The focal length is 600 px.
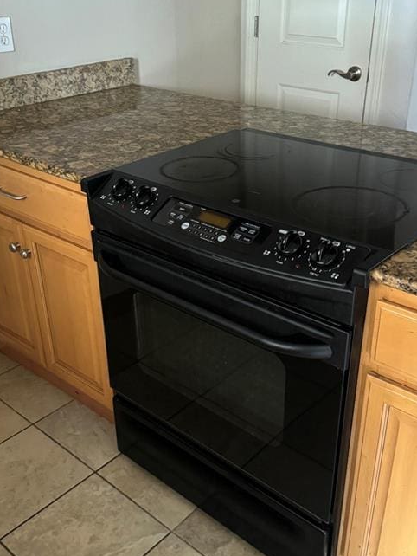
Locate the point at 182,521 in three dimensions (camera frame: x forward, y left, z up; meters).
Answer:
(1.65, 0.07, -0.67)

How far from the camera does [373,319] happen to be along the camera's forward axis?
1.10 meters

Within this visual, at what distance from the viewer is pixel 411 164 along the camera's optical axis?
155 cm

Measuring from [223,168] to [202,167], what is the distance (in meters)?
0.06

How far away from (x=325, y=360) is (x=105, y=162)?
81 centimetres

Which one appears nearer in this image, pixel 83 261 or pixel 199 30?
pixel 83 261

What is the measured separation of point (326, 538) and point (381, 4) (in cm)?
204

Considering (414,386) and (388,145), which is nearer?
(414,386)

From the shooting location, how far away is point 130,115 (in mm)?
2060

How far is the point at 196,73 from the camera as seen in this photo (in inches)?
108

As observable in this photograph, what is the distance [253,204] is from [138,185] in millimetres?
295

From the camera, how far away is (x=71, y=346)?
6.19 ft

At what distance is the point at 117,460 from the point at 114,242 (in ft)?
2.45

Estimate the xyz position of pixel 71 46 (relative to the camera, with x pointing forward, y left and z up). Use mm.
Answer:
(2246, 508, 857)

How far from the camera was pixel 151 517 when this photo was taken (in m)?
1.66

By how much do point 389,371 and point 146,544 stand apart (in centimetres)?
86

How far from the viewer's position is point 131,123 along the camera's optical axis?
196 centimetres

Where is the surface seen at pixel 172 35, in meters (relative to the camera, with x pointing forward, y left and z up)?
(2.56, 0.15, 1.02)

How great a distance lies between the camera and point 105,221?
148cm

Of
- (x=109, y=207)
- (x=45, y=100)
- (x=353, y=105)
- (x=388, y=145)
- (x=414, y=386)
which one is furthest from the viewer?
(x=353, y=105)

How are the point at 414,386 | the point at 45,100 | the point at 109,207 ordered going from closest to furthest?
the point at 414,386 < the point at 109,207 < the point at 45,100

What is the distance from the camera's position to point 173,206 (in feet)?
4.44

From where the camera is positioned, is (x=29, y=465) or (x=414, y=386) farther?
(x=29, y=465)
